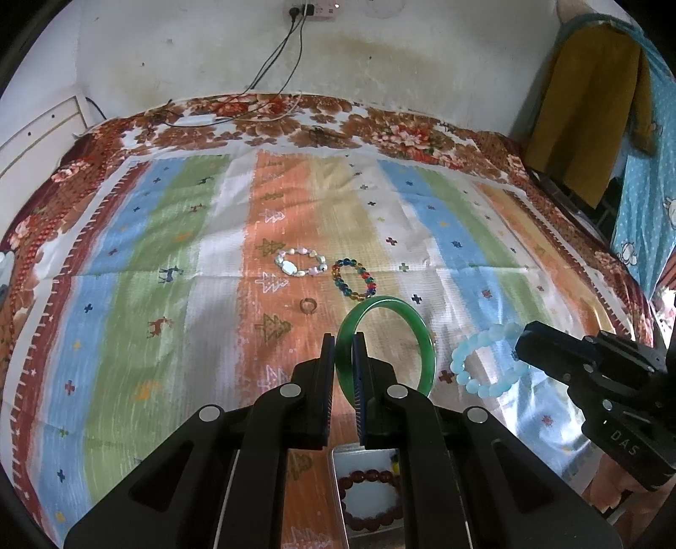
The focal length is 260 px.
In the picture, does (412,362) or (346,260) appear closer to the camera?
(412,362)

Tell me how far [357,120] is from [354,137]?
118mm

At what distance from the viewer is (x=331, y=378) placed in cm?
8.9

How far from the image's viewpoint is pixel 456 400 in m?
0.252

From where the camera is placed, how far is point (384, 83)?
796 mm

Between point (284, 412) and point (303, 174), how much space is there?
52.6 cm

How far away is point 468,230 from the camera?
0.503m

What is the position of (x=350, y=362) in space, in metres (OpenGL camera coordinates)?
(0.004, -0.037, -0.112)

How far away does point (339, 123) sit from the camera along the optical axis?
745 millimetres

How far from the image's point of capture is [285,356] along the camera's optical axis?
0.259m

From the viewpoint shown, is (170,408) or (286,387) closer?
(286,387)

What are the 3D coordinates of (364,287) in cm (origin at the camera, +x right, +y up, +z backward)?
(3.0, -1.1, -34.5)

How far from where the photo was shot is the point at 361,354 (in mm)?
102

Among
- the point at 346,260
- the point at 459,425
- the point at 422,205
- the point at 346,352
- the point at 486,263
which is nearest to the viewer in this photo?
the point at 459,425

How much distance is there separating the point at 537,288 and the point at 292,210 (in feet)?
1.674

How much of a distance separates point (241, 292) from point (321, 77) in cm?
87.8

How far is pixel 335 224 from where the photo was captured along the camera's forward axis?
16.62 inches
